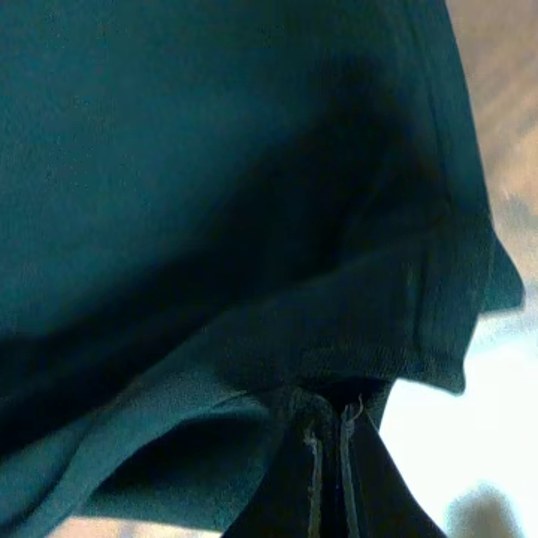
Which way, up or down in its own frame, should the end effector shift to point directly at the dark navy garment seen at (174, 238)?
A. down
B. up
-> A
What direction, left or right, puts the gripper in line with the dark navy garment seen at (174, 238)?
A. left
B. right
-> A
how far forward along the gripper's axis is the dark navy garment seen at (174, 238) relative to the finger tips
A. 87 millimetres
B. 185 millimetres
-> B
